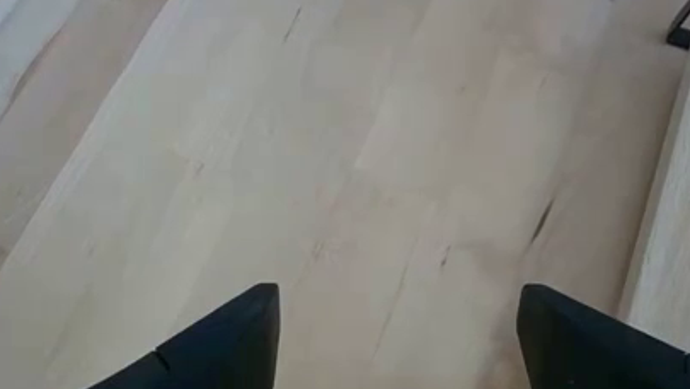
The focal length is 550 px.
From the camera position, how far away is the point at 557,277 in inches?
10.47

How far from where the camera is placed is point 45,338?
26.4cm

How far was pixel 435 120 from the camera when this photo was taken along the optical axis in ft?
0.972

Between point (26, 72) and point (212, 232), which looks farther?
point (26, 72)

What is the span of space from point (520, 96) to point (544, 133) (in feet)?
0.081

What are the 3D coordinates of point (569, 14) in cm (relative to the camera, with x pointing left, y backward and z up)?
(-12.7, -31.5, 10.1)

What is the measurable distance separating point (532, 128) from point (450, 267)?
0.287 feet

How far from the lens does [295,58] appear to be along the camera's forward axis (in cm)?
31.2

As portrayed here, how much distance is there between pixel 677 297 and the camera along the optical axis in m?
0.217

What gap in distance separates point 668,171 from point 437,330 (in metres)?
0.123

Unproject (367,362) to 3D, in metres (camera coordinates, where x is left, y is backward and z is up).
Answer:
(-0.010, -0.256, -0.079)

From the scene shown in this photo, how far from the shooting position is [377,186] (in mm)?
285

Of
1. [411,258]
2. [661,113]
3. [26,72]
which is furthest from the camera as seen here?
[26,72]

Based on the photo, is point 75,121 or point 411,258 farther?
point 75,121

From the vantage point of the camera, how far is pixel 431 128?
0.295 m

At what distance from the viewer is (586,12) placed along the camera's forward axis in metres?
0.315

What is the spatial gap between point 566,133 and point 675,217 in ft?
0.256

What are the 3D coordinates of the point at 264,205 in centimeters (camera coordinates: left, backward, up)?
(4.1, -28.4, -0.6)

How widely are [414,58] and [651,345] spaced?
0.251 metres

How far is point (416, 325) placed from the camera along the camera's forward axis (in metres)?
0.261

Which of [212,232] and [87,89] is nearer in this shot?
[212,232]

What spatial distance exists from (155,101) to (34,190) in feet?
0.258

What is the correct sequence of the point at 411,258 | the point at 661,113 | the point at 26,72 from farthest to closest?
the point at 26,72
the point at 661,113
the point at 411,258
